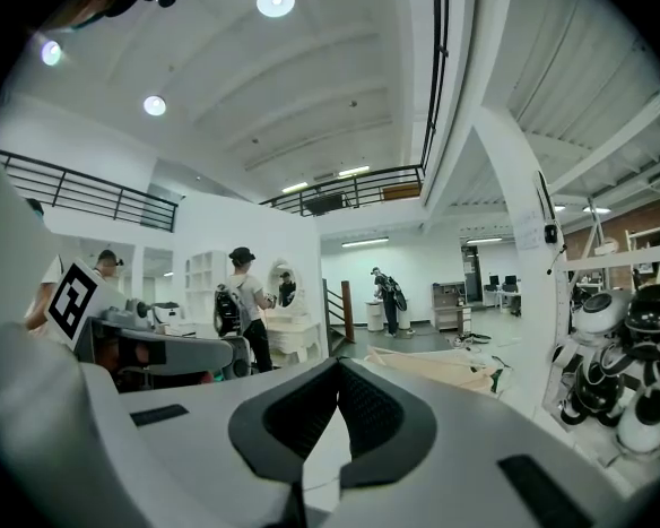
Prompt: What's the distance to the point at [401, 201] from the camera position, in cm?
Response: The range from the camera to the point at [401, 201] is 330.2cm.

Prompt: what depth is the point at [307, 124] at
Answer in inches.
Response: From where the picture was taken, the point at [307, 124] is about 179.2in away.

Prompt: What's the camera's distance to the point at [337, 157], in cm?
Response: The distance between the lens and the point at [337, 157] is 608.8cm.

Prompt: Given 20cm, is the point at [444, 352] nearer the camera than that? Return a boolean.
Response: False

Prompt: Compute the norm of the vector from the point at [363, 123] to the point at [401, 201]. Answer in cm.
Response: In the real scene, the point at [363, 123] and the point at [401, 201] are separated by 344.0cm, point to point.

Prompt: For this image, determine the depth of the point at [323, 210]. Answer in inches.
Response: The range from the camera to the point at [323, 210] is 167.1in.

